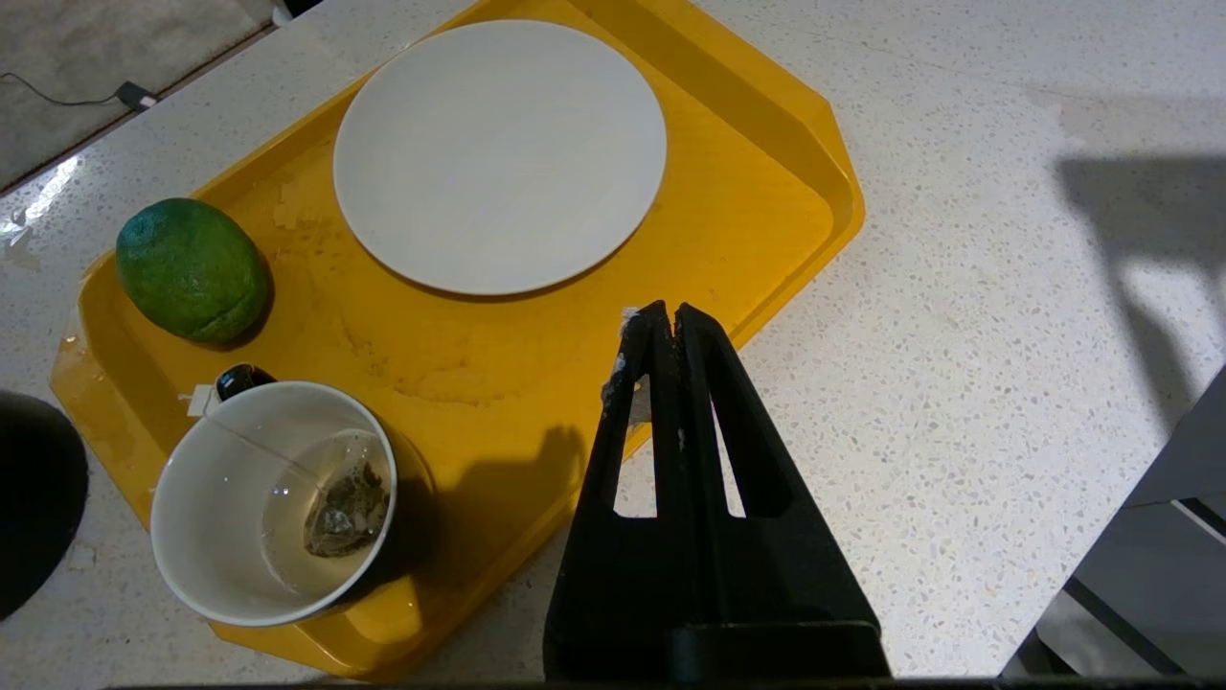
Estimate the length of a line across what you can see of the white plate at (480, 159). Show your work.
Physical span ≈ 20.3 cm
Edges: (333, 171), (666, 144)
Apparent span = sqrt((666 - 333)^2 + (171 - 144)^2) = 334 px
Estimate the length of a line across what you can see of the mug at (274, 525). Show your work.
Physical span ≈ 9.4 cm
Edges: (274, 382), (274, 626)
Apparent span = 626 - 382 = 244 px
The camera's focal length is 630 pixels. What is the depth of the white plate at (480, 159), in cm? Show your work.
Distance = focal length * physical span / apparent span = 630 * 20.3 / 334 = 38.3 cm
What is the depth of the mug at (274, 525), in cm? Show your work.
Distance = focal length * physical span / apparent span = 630 * 9.4 / 244 = 24.3 cm
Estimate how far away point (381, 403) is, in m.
0.345
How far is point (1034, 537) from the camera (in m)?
0.317
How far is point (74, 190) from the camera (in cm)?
39.7
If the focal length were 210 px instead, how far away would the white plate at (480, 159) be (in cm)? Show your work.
Distance = focal length * physical span / apparent span = 210 * 20.3 / 334 = 12.8 cm
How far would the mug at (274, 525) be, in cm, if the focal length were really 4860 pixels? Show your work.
Distance = focal length * physical span / apparent span = 4860 * 9.4 / 244 = 187.2 cm
